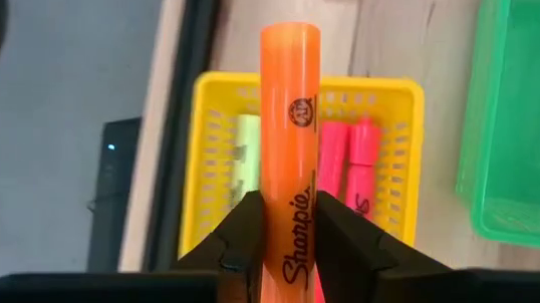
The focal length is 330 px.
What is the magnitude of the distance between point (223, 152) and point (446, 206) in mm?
141

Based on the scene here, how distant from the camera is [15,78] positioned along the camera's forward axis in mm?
1135

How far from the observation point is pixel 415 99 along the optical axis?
0.152 meters

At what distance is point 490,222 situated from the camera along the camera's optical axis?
15.2 cm

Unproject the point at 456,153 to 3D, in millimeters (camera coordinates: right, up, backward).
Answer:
(114, -2, -203)

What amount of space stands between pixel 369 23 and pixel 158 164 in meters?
0.169

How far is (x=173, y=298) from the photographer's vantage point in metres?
0.035

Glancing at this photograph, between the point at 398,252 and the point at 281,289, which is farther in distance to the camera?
the point at 281,289

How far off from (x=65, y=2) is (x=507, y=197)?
1.359 meters

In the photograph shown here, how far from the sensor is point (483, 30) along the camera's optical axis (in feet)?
0.591

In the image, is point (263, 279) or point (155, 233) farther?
point (155, 233)

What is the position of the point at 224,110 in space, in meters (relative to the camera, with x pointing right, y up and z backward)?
(-0.027, 0.024, -0.190)

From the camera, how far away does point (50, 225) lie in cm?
107.9

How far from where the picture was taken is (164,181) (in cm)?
21.9

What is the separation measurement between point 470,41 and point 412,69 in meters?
0.037

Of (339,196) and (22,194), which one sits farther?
(22,194)

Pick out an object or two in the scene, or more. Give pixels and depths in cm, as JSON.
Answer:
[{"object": "orange marker", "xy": [288, 110], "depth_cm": 8.8}]

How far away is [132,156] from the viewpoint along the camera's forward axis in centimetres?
94.5
